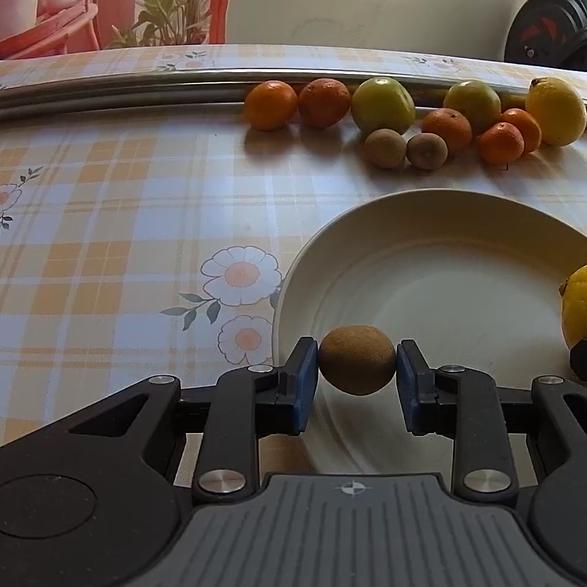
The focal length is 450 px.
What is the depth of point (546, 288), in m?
0.235
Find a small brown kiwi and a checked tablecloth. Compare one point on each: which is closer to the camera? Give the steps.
Small brown kiwi: at (357, 359), depth ≈ 13.8 cm
Checked tablecloth: at (62, 209), depth ≈ 22.7 cm
Depths: 13.8 < 22.7
Closer: small brown kiwi
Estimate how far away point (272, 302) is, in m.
0.207
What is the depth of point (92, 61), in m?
0.383
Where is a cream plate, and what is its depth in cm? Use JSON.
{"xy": [423, 227], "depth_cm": 24.0}
